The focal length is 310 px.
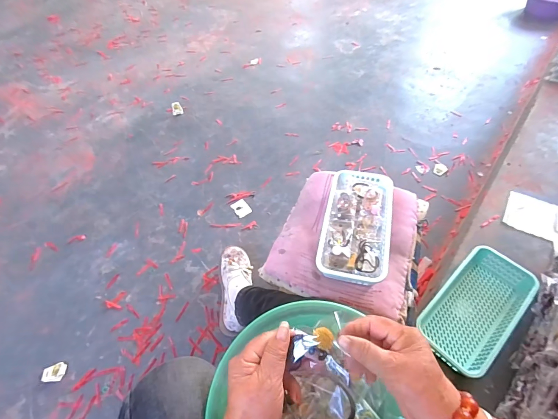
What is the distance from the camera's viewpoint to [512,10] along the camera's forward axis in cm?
211.3

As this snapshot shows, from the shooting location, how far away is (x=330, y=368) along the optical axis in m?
0.40

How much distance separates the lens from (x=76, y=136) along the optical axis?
1.34 meters

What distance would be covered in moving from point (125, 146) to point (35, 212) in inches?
15.58

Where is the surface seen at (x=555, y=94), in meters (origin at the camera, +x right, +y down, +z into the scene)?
(0.954, -0.398, 1.080)

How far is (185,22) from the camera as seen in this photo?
6.860 ft

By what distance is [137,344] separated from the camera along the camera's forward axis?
32.36 inches

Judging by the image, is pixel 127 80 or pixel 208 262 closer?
pixel 208 262

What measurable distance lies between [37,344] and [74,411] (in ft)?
0.75

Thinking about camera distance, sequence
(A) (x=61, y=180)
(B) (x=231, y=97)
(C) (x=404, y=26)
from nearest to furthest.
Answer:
1. (A) (x=61, y=180)
2. (B) (x=231, y=97)
3. (C) (x=404, y=26)

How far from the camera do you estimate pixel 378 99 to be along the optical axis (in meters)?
1.45

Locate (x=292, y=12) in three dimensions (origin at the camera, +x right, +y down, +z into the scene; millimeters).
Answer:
(94, -1346, 2141)

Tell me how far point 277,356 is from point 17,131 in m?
1.61

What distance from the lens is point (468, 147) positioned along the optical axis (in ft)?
4.03

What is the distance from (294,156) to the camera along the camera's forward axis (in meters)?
1.23

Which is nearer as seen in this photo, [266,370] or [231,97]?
[266,370]

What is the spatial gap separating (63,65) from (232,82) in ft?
3.23

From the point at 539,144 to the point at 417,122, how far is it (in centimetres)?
48.5

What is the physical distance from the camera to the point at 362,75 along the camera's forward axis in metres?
1.60

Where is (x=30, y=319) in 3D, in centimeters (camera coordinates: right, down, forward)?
(-70.7, 31.2, 89.0)

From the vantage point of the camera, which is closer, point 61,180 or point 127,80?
point 61,180

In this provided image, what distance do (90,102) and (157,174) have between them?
664 millimetres

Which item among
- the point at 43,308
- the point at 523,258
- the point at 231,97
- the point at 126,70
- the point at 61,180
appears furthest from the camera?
the point at 126,70
